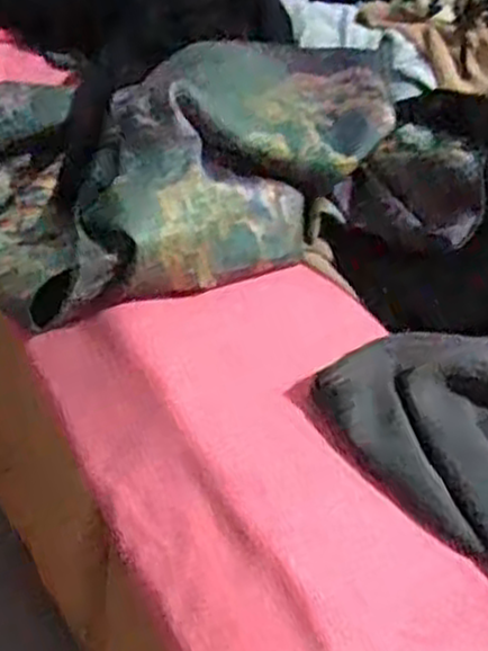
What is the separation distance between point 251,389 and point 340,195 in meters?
0.21

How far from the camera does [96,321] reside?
658 millimetres

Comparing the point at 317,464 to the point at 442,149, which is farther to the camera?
the point at 442,149

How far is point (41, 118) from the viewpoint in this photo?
75.3 cm

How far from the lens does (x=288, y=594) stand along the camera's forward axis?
52.0 centimetres

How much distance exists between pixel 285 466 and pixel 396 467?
0.07 meters

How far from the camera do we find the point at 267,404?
0.61m

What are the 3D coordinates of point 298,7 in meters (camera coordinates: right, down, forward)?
(0.053, -0.313, 0.877)

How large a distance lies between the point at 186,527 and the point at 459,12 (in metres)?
0.57

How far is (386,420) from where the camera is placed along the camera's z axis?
58.0 cm

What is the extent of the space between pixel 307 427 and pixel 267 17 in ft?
1.62

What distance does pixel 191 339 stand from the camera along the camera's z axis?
641mm

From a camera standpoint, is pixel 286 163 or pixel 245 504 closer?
pixel 245 504

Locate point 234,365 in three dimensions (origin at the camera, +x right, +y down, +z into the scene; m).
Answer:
(-0.007, 0.029, 0.628)

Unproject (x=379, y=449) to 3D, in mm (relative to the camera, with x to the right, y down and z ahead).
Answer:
(87, 81, 575)

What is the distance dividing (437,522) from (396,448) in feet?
0.17

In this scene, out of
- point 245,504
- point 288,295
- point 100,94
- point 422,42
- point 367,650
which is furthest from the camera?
point 422,42

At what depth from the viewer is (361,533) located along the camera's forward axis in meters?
0.54

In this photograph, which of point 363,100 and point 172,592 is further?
point 363,100

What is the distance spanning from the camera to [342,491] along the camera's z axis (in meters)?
0.56

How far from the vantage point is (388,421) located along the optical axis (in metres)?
0.58

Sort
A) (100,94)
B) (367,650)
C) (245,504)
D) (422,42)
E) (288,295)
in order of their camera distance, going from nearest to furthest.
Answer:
(367,650)
(245,504)
(288,295)
(100,94)
(422,42)

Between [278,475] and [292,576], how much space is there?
2.79 inches
